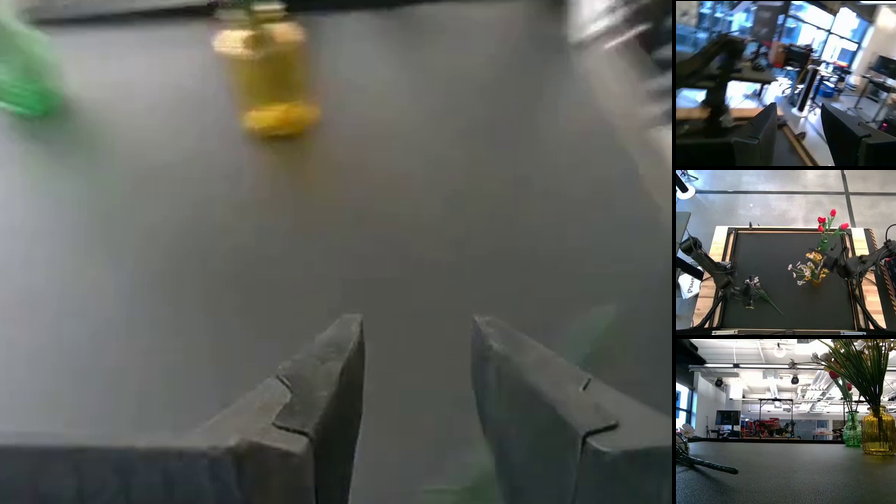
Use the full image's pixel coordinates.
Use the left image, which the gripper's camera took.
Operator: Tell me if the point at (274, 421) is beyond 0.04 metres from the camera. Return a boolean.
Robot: true
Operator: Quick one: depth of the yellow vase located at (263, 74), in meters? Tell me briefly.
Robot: Looks like 0.395 metres.
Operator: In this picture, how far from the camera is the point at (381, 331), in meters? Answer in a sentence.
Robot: I'd say 0.283 metres.
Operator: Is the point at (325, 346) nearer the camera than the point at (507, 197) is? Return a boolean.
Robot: true
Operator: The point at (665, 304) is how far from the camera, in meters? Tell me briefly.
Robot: Estimated at 0.263 metres.
